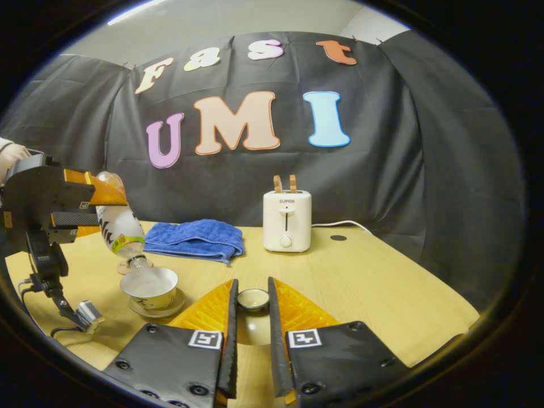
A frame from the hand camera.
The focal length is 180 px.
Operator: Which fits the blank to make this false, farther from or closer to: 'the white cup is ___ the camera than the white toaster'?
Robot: farther from
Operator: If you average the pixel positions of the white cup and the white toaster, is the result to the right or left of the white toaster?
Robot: left
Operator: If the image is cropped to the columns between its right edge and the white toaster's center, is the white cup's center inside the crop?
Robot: no
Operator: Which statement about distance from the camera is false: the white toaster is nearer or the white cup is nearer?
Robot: the white toaster is nearer
